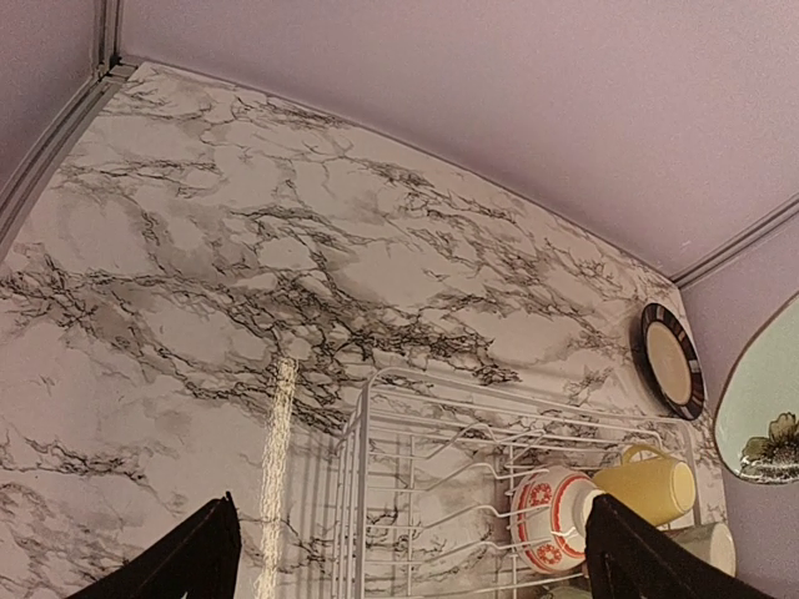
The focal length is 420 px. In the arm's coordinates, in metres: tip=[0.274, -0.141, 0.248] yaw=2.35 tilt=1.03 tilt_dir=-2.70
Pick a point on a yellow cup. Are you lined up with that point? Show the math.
Yellow cup: at (656, 487)
Going straight down, the gripper lands at: (259, 519)
Error right in the image ≈ 0.341 m
Error up in the image ≈ 0.013 m
Image right, in the arm's axes = (cos(yaw), sin(yaw)) = (cos(2.35), sin(2.35)) = (-0.703, 0.711)
Image up, in the arm's axes = (-sin(yaw), cos(yaw)) = (-0.711, -0.703)
Move = error right · image right + error up · image up = 0.341 · (-0.703, 0.711) + 0.013 · (-0.711, -0.703) = (-0.249, 0.233) m
Target = tip + move = (0.274, -0.141) + (-0.249, 0.233) = (0.025, 0.092) m
Length of the move = √((-0.249)² + 0.233²) = 0.341 m
Lined up (within 0.02 m)? 0.341 ≥ 0.02, so no
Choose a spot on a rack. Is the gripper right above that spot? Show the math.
Rack: at (437, 449)
Going straight down, the gripper lands at: (259, 519)
Error right in the image ≈ 0.145 m
Error up in the image ≈ 0.067 m
Image right, in the arm's axes = (cos(yaw), sin(yaw)) = (cos(2.35), sin(2.35)) = (-0.703, 0.711)
Image up, in the arm's axes = (-sin(yaw), cos(yaw)) = (-0.711, -0.703)
Move = error right · image right + error up · image up = 0.145 · (-0.703, 0.711) + 0.067 · (-0.711, -0.703) = (-0.150, 0.056) m
Target = tip + move = (0.274, -0.141) + (-0.150, 0.056) = (0.124, -0.085) m
Length of the move = √((-0.150)² + 0.056²) = 0.160 m
Lined up (within 0.02 m)? 0.160 ≥ 0.02, so no
